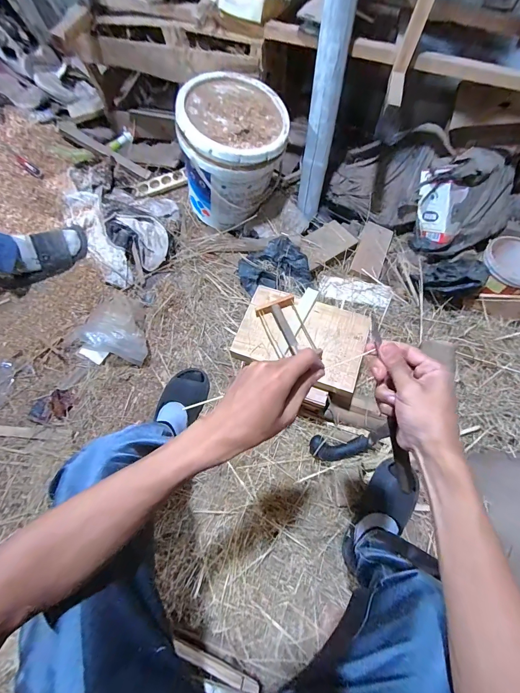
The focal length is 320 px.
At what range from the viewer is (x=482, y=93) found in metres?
0.97

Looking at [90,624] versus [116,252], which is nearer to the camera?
[90,624]

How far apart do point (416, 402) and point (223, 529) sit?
1.925ft

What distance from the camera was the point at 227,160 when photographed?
79.0 centimetres

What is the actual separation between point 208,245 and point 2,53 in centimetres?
117.7

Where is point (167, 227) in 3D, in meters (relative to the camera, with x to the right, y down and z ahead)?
(-0.289, -0.374, 1.003)

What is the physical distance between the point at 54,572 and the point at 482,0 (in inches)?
65.23

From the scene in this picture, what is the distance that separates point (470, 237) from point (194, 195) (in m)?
0.89

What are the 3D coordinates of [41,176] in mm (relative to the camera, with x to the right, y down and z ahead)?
(-699, -546, 1029)

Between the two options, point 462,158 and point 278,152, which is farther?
point 462,158

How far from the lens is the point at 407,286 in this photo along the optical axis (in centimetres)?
102.1

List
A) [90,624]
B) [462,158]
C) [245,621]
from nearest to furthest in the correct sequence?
[90,624]
[245,621]
[462,158]

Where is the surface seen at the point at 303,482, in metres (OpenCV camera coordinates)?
(0.105, 0.319, 0.761)

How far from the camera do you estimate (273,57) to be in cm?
105.6

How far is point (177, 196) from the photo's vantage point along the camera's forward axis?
3.695 ft

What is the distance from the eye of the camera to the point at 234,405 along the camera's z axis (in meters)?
0.31

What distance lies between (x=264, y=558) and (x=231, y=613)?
4.50 inches

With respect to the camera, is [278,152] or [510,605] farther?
[278,152]

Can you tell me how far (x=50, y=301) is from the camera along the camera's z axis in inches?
36.30

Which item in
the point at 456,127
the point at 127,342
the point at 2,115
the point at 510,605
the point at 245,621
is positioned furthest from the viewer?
the point at 2,115

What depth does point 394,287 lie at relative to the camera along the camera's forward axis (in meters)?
1.02

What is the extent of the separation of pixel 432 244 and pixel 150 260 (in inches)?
35.40

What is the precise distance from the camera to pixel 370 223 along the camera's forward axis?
107.6cm
